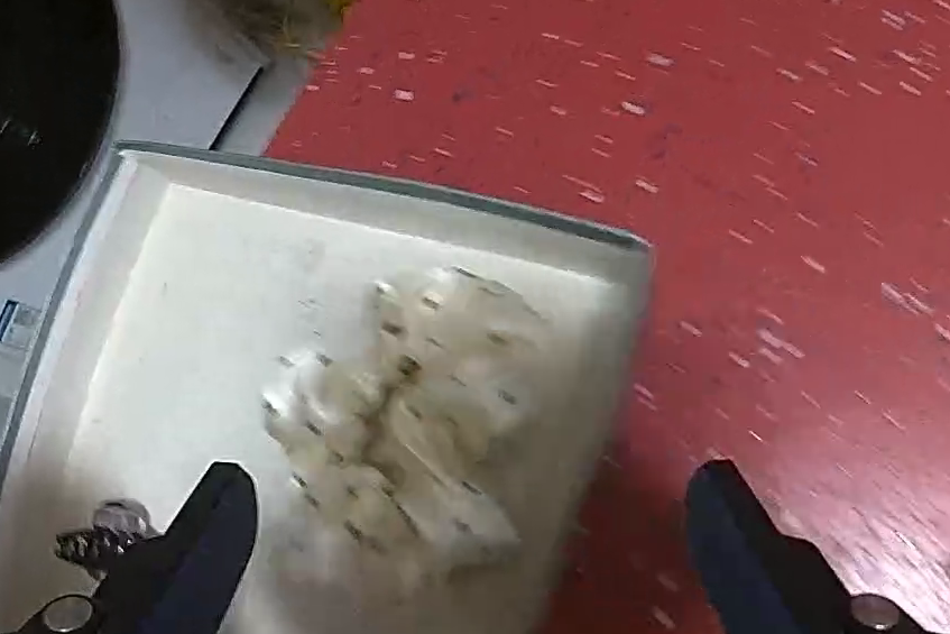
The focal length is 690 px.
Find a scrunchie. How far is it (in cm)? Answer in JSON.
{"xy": [409, 416], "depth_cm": 17.5}
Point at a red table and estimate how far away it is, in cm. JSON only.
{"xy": [768, 1], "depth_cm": 20.8}
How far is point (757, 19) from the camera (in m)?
0.21
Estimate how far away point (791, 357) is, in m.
0.17
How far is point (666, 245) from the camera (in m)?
0.20
